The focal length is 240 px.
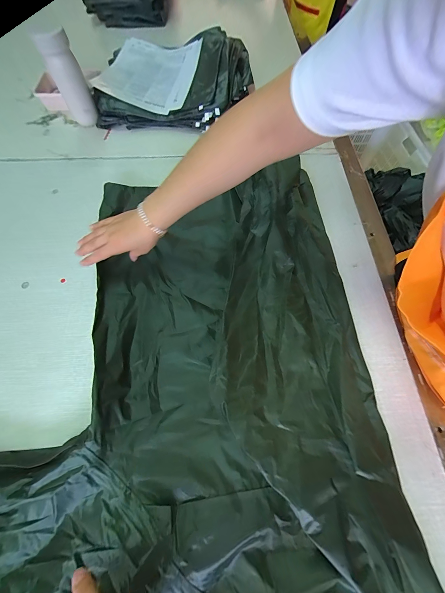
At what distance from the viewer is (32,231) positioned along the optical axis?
0.506 m

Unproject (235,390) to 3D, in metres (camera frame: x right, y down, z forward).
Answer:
(0.019, 0.138, 0.347)

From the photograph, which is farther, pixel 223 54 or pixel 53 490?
pixel 223 54

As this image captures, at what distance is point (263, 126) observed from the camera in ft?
0.903

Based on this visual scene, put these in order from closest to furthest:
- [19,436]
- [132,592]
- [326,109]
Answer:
[326,109]
[132,592]
[19,436]

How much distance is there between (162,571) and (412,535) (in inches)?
11.82

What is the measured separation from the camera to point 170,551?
0.291 meters

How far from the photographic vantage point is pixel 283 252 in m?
0.413

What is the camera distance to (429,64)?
0.567ft

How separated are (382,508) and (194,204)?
47.9cm

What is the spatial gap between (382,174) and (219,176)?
1.118 meters

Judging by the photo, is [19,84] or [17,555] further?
[19,84]

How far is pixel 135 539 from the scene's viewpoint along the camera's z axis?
30.3cm

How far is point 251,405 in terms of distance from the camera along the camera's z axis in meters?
0.343

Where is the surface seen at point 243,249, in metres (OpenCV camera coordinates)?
(0.039, -0.085, 0.431)

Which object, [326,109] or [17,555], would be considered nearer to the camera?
[326,109]

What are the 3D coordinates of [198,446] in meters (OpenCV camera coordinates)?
(-0.035, 0.222, 0.349)

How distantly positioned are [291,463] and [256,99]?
1.515 feet

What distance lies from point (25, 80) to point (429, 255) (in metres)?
1.078

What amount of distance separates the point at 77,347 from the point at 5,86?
897mm

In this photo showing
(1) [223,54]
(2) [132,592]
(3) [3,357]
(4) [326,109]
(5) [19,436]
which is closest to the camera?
(4) [326,109]

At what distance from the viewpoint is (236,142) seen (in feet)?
0.943

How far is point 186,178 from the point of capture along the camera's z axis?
1.084ft
